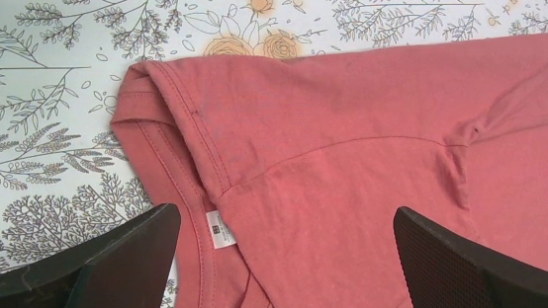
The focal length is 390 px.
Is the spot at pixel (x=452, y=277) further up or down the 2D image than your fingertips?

In the 2D image, the spot at pixel (x=452, y=277) appears further down.

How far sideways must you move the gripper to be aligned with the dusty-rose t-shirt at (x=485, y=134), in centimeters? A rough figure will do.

Looks like 18 centimeters right.

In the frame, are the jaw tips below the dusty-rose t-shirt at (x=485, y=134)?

Yes.

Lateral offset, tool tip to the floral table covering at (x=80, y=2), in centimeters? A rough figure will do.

13 centimeters left, approximately.

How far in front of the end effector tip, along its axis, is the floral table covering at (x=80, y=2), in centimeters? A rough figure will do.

That'd be 16 centimeters.

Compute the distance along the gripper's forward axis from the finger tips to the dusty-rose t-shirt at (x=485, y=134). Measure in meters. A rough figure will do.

I'd say 0.17 meters.

